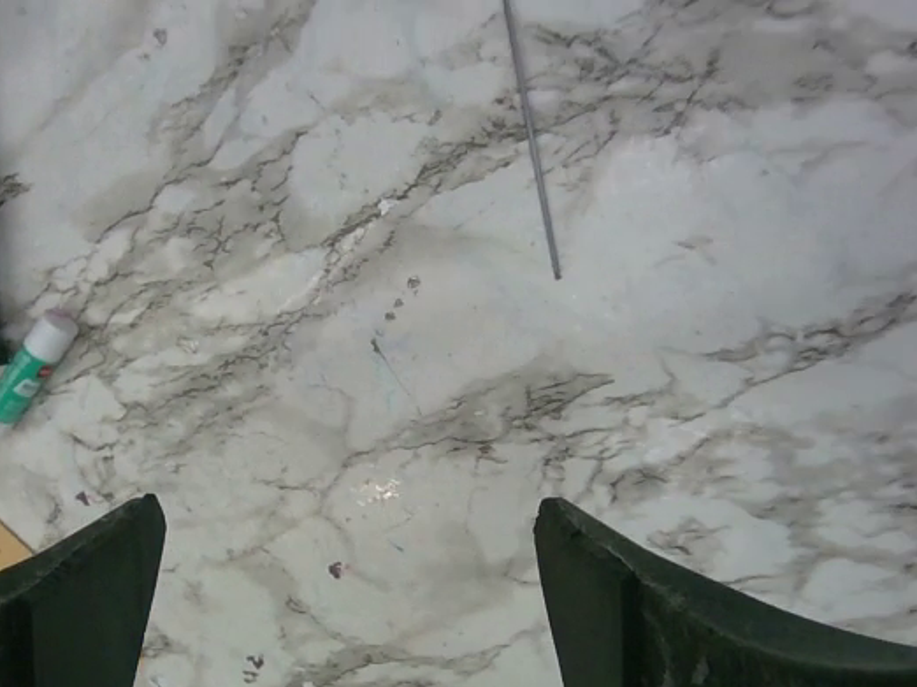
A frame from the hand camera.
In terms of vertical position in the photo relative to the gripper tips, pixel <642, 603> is further down.
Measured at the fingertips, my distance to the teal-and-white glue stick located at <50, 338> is 269 millimetres.
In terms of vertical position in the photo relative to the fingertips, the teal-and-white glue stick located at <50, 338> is further up.
